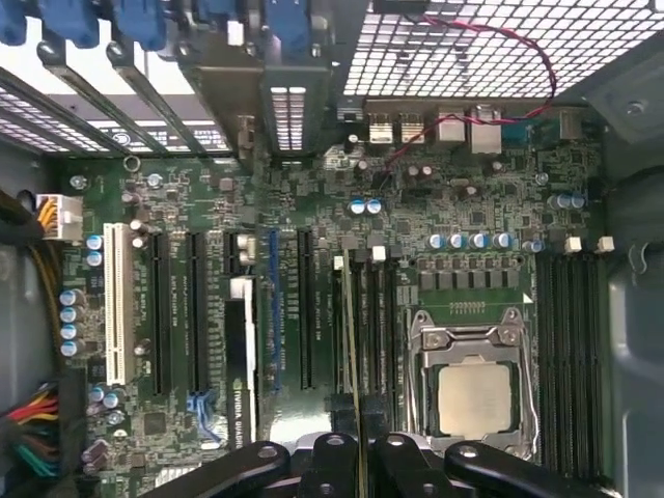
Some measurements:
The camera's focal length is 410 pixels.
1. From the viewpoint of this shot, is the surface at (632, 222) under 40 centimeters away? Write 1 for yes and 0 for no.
1
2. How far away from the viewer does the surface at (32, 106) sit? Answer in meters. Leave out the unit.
0.154
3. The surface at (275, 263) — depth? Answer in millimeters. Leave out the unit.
232
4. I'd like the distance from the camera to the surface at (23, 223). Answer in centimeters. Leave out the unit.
18.3
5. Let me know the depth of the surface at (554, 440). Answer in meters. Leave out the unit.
0.245
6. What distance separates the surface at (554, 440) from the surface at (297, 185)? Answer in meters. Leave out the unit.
0.217
